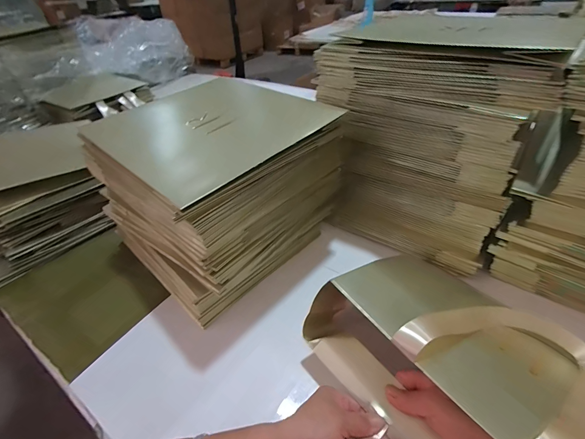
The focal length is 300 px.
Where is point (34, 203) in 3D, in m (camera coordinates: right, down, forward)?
(-0.504, -0.032, 0.562)

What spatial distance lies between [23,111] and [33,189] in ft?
2.657

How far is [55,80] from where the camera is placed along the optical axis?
3.885ft

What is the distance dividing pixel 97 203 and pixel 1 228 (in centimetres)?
16.5

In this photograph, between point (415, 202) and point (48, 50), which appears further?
point (48, 50)

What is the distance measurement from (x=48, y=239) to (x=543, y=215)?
2.797 ft

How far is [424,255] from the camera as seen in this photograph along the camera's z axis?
0.527 metres

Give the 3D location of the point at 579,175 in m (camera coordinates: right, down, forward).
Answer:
(0.327, -0.050, 0.363)

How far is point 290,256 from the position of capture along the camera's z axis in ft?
1.835

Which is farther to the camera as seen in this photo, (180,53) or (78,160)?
(180,53)

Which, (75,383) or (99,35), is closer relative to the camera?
(75,383)

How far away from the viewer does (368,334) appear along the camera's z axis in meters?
0.405

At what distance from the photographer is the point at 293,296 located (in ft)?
1.571

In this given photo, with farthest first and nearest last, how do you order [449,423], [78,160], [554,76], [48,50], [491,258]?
[48,50] > [78,160] > [491,258] > [554,76] > [449,423]

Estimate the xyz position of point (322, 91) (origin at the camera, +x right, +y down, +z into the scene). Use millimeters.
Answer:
(49, -211, 504)

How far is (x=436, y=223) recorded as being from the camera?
526mm

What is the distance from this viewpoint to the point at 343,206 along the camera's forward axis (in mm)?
589

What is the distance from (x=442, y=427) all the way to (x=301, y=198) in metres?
0.318

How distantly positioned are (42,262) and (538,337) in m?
0.816

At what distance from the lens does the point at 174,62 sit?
155.5cm

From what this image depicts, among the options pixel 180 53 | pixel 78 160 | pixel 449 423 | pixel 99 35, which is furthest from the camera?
pixel 99 35

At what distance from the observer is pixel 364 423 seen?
0.317 meters

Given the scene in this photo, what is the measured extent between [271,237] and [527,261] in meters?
0.383
